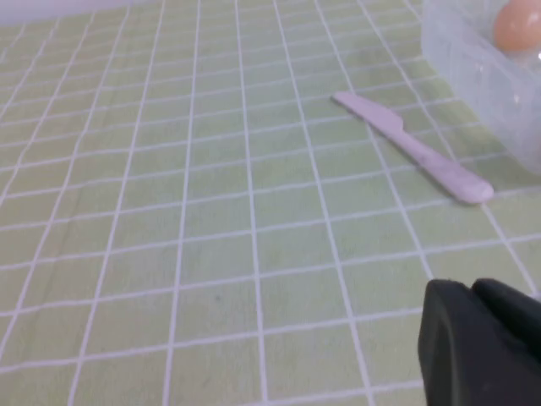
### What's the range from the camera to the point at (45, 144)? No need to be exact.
approximately 0.45 m

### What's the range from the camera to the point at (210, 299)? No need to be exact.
approximately 0.29 m

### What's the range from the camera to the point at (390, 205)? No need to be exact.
approximately 0.33 m

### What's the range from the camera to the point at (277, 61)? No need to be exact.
approximately 0.52 m

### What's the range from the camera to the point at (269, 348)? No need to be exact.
approximately 0.26 m

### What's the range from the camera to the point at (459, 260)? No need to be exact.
approximately 0.29 m

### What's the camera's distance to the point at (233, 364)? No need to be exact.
approximately 0.26 m

